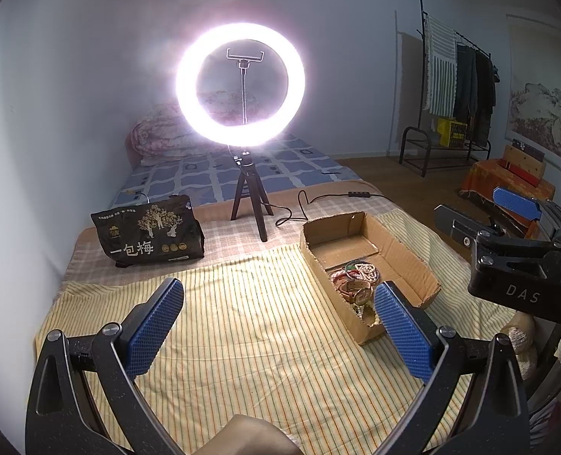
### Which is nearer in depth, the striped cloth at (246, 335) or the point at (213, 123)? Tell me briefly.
Going with the striped cloth at (246, 335).

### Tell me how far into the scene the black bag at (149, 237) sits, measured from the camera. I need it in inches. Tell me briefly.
17.3 in, roughly.

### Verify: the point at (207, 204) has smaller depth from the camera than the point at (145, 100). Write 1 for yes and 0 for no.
1

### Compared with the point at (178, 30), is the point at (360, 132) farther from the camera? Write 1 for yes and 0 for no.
1

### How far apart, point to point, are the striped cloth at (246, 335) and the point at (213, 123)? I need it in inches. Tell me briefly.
Close to 15.3 in.

